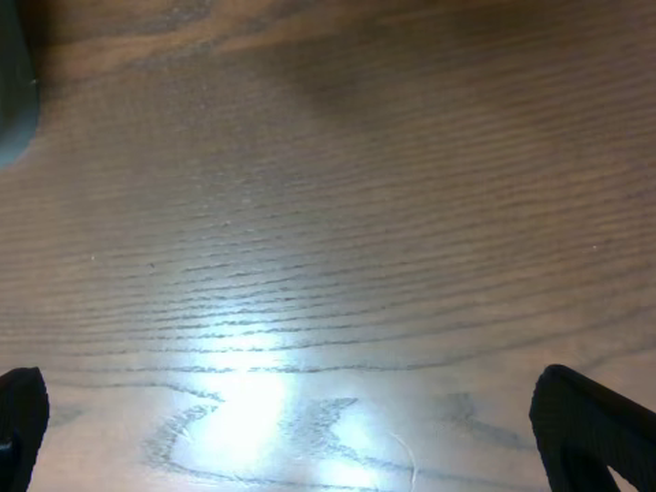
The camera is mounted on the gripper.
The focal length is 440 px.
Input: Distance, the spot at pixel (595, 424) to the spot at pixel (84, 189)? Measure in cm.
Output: About 23.3 centimetres apart.
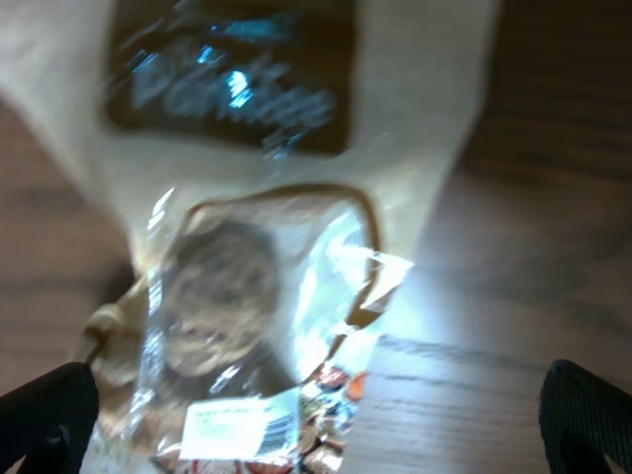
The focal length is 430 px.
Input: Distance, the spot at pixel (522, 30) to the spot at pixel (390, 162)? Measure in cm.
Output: About 5.9 centimetres apart.
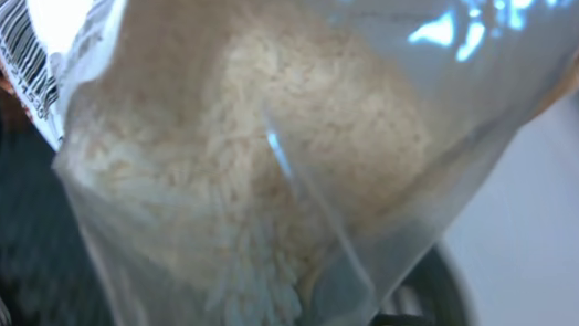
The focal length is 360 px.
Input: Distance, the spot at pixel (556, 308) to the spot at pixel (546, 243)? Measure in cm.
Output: About 6.6 centimetres apart.
